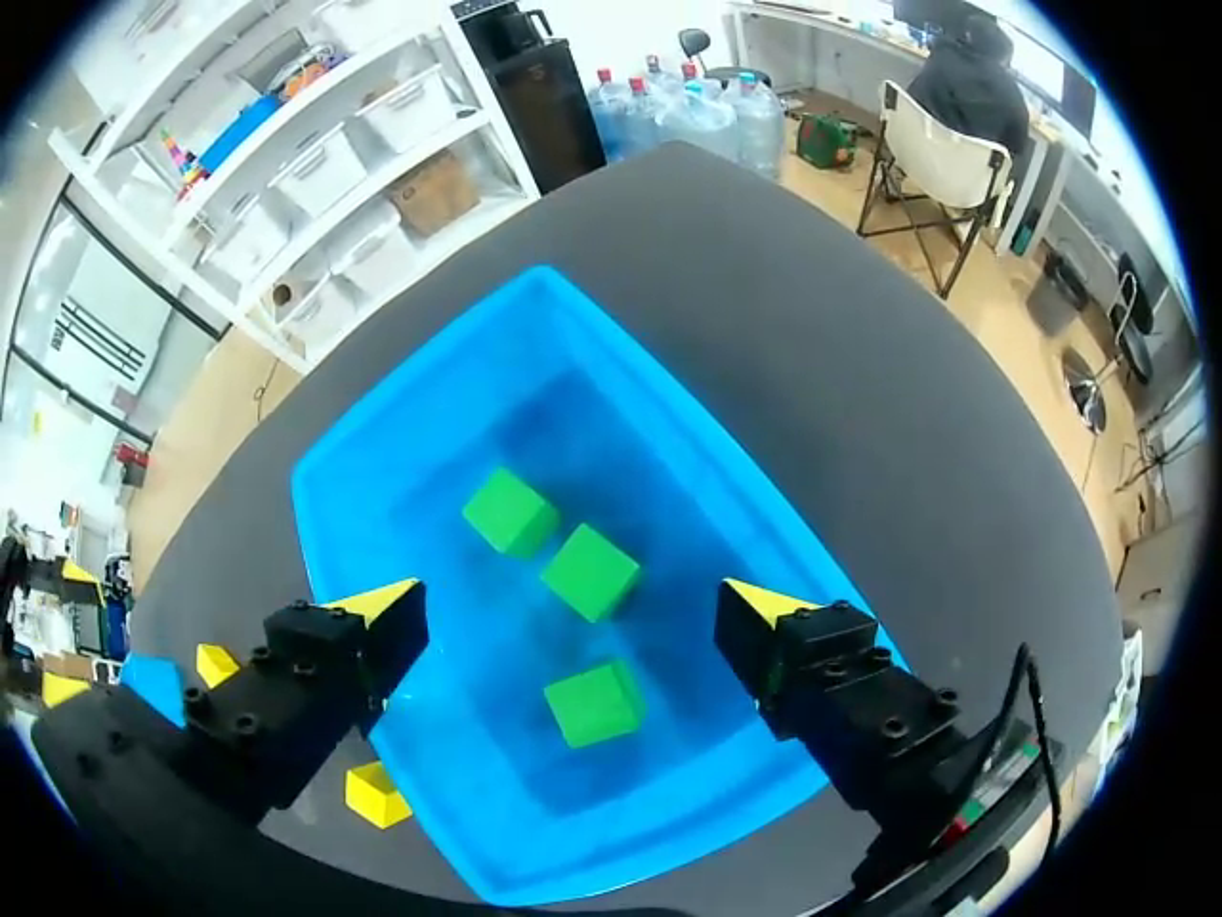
| width (the green cube at (592, 574)) (centimetres) | 3.2 |
| lens-to-green cube at (592, 574) distance (centimetres) | 15.2 |
